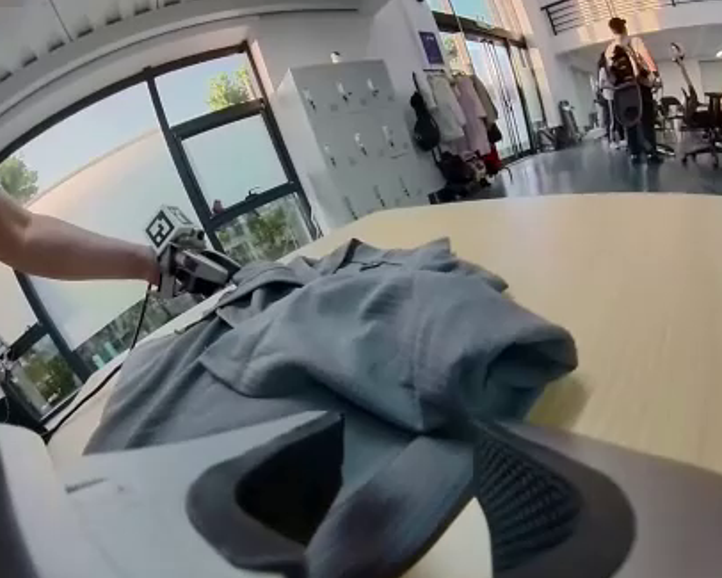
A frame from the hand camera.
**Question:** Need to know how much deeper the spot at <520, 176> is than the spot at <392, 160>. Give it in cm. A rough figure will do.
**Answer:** 81

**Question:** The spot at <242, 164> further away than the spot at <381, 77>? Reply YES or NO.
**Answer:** YES.

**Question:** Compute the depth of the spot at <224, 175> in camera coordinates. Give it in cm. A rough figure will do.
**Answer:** 223

